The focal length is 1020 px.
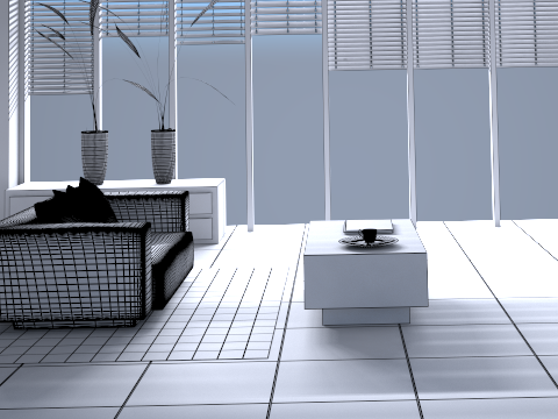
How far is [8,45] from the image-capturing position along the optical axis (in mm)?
8518

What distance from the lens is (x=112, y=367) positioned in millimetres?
5050

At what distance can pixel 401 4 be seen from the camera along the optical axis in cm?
866

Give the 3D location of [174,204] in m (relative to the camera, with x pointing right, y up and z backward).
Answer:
(-0.68, 0.04, -6.96)

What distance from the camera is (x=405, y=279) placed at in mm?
5519

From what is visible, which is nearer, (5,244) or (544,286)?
(5,244)

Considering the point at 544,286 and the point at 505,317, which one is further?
the point at 544,286

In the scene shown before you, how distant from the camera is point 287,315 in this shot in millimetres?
5925

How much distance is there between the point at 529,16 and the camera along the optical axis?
865 centimetres

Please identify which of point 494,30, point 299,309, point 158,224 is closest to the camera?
point 299,309

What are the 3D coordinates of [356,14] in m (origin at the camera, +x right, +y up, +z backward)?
(0.66, 1.66, -8.69)

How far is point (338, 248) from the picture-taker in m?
5.69

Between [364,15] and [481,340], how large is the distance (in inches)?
163

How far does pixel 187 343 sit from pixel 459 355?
53.4 inches

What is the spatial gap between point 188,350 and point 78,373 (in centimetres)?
56

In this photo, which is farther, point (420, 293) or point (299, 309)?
point (299, 309)

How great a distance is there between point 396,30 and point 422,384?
469 cm

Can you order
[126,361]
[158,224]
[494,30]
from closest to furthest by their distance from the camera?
[126,361] < [158,224] < [494,30]

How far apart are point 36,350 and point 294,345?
127cm

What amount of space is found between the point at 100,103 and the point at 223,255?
1959mm

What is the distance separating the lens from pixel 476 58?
8.69 m

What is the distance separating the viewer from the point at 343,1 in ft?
28.6

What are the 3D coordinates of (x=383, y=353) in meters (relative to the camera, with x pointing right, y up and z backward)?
(0.50, -0.67, -5.11)
